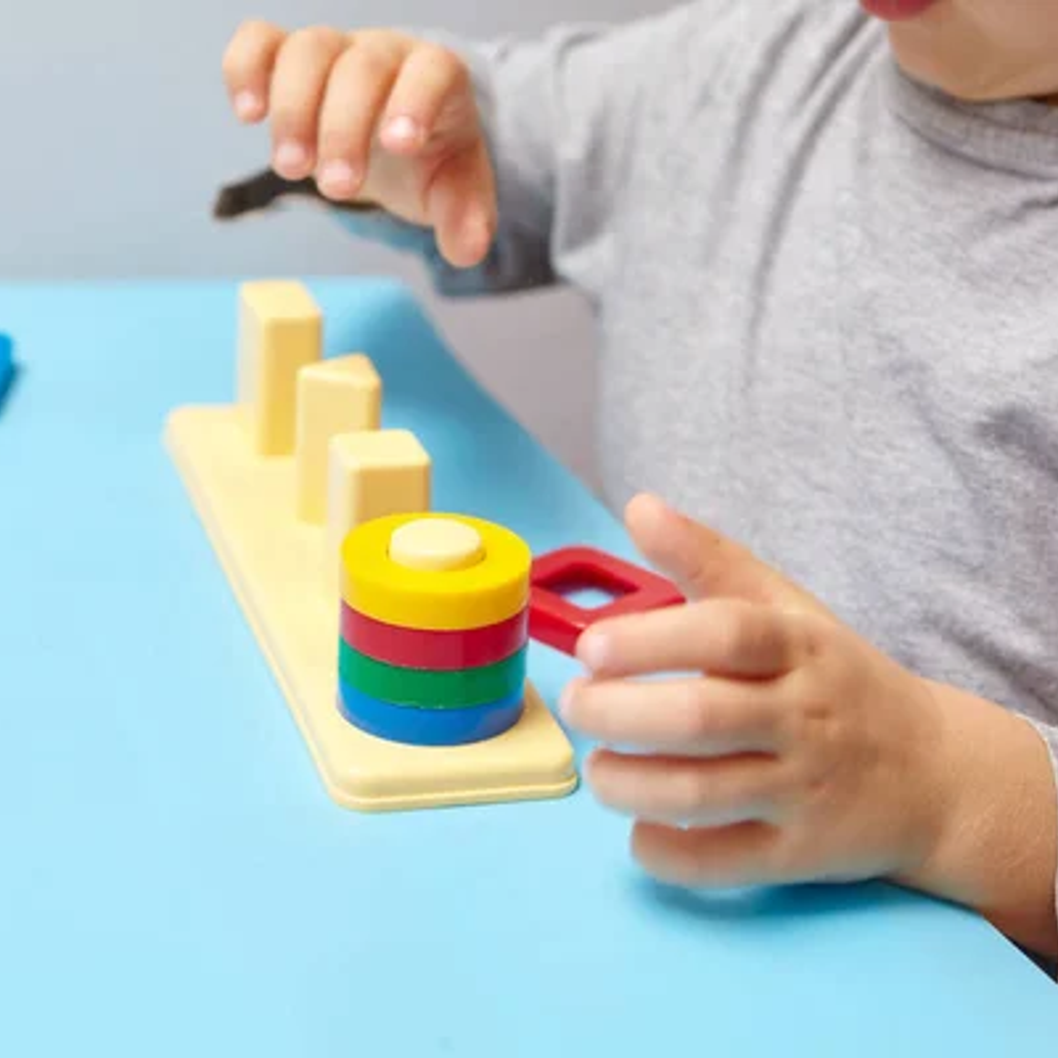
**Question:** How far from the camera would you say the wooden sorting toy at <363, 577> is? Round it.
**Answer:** The camera is 68cm from the wooden sorting toy at <363, 577>.

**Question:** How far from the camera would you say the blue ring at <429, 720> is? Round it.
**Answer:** The camera is 68cm from the blue ring at <429, 720>.

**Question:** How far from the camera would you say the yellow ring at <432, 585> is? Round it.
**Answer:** The camera is 67cm from the yellow ring at <432, 585>.

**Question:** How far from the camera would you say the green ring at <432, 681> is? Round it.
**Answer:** The camera is 68cm from the green ring at <432, 681>.

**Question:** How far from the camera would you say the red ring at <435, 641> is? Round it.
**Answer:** The camera is 68cm from the red ring at <435, 641>.

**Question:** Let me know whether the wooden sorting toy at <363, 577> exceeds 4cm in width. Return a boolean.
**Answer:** True

